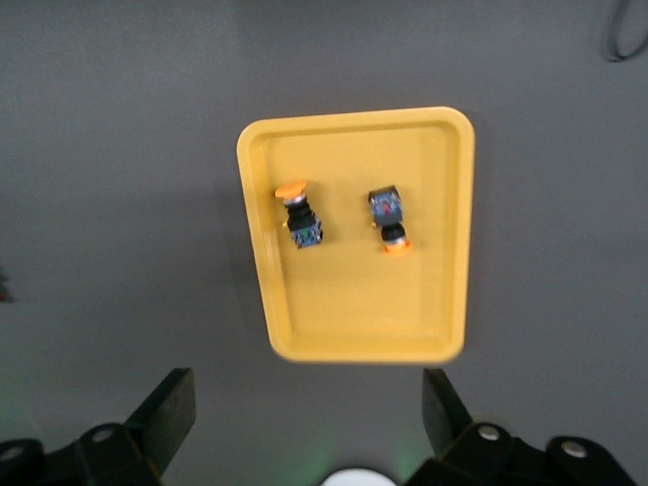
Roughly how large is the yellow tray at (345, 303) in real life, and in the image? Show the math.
True span ≈ 26.4 cm
Edge pixels: (251, 235), (469, 235)
Span in pixels = 469 - 251 = 218 px
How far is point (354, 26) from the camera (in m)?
0.417
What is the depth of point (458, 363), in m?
0.564
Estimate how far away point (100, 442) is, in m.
0.101
